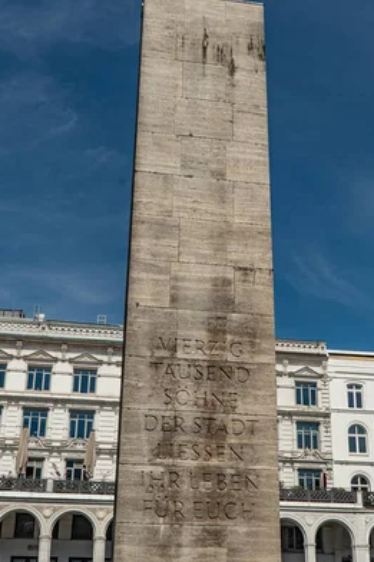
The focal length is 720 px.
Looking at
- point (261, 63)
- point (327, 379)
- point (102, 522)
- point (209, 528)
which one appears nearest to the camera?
point (209, 528)

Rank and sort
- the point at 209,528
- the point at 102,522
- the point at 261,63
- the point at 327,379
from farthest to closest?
the point at 327,379
the point at 102,522
the point at 261,63
the point at 209,528

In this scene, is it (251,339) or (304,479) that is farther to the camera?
(304,479)

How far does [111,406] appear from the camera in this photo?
52641 mm

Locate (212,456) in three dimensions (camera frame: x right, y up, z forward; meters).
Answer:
(0.43, -2.91, 11.74)

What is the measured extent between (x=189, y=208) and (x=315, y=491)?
127 feet

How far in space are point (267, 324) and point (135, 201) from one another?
128 inches

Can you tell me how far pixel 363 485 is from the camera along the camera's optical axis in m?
53.2

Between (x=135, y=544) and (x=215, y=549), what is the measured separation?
130 cm

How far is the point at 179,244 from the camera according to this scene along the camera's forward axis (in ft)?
42.5

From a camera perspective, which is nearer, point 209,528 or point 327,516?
point 209,528

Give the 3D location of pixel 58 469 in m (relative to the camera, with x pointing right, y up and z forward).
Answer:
(-9.20, -13.43, 50.50)

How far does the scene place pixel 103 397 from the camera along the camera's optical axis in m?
52.7

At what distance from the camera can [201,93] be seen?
14.0m

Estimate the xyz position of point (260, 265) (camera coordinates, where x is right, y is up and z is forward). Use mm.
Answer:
(1334, 271, 13109)

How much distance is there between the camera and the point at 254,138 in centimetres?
1398

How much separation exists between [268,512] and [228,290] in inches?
153

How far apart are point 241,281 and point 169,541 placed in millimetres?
4648

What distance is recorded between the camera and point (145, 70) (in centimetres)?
1402

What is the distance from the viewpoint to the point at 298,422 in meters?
54.1

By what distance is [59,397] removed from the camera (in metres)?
52.2

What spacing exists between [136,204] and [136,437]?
13.8 feet
